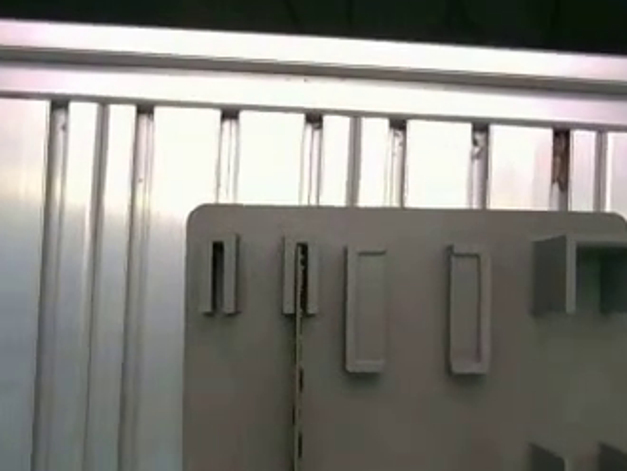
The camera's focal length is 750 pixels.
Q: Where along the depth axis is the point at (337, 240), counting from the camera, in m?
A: 0.342
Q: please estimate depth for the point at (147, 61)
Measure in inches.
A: 14.0
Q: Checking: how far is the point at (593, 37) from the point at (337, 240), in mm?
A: 1019
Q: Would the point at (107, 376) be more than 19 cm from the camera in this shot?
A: Yep.
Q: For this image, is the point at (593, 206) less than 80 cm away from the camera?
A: Yep.
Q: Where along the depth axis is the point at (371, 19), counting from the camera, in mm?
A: 1193
